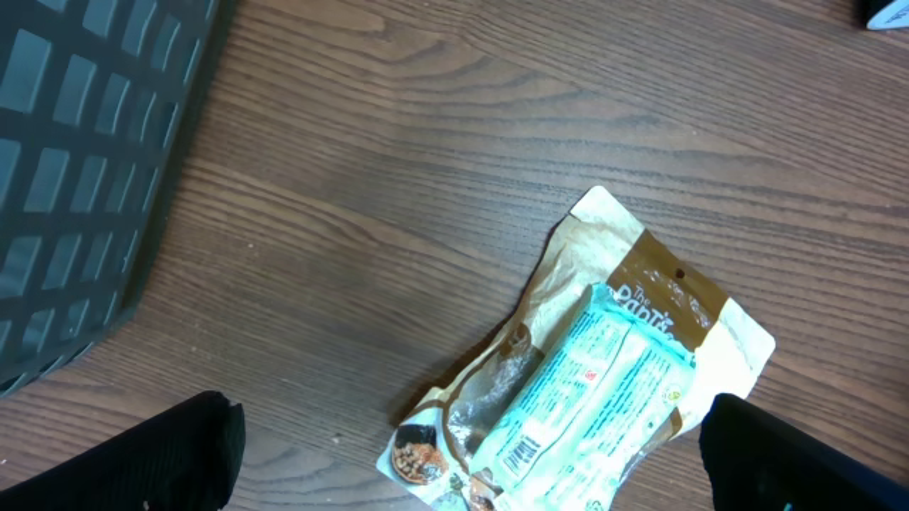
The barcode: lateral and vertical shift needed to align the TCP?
right 0.037 meters, then down 0.139 meters
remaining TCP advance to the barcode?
0.110 meters
